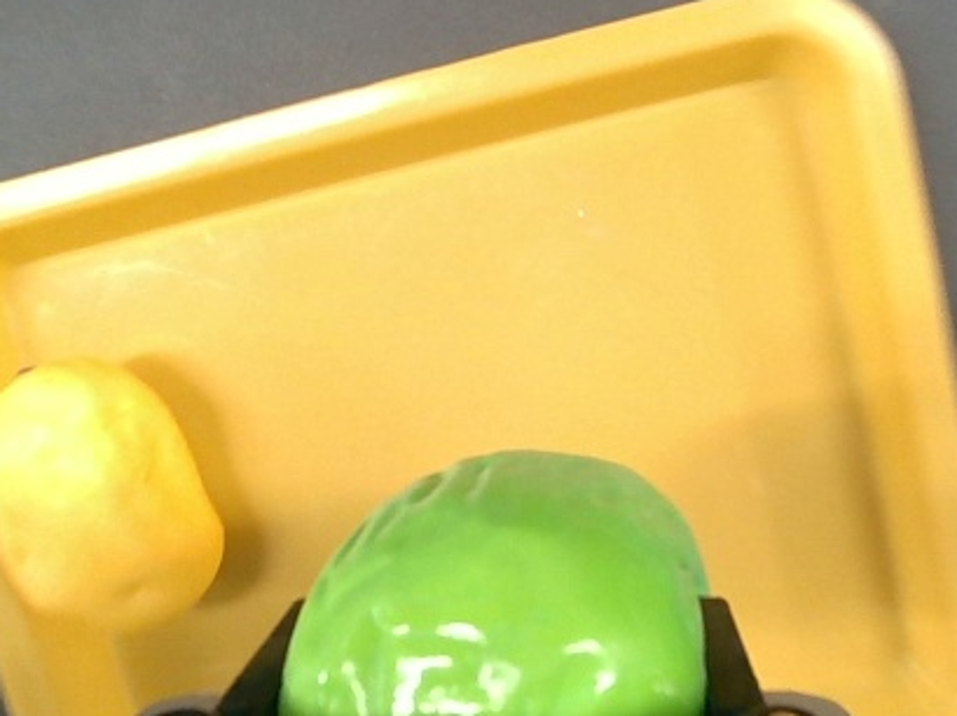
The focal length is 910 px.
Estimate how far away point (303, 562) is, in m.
0.327
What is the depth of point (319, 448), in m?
0.322
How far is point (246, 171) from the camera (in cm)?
29.3
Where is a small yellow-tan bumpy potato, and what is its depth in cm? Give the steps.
Position in the image: (104, 522)
Edges: (36, 368), (146, 626)
Apparent size = √((146 − 36)² + (626 − 368)²) = 280 px
Actual size ≈ 8.9 cm
Depth = focal length × actual size ÷ apparent size = 910 × 8.9 ÷ 280 = 28.9 cm
